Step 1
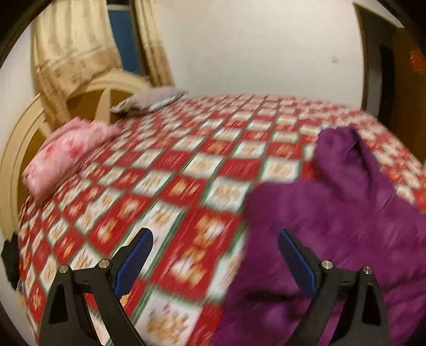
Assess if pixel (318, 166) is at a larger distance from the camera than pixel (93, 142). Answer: no
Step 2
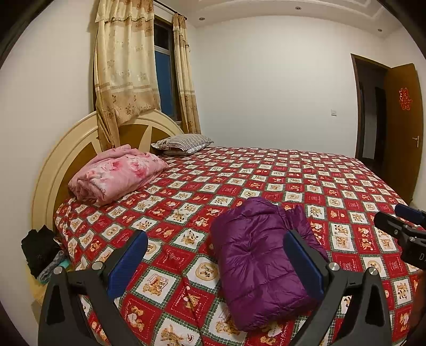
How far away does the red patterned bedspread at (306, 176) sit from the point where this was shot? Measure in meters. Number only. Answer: 0.828
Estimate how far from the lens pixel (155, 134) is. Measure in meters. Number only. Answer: 1.517
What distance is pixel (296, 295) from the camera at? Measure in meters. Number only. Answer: 0.199
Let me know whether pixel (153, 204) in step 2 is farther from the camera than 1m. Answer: no
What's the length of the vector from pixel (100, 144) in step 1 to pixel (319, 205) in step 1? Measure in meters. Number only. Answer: 0.870
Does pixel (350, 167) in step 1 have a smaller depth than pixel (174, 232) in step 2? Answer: yes
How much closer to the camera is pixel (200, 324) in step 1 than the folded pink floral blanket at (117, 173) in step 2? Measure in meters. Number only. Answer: 0.566
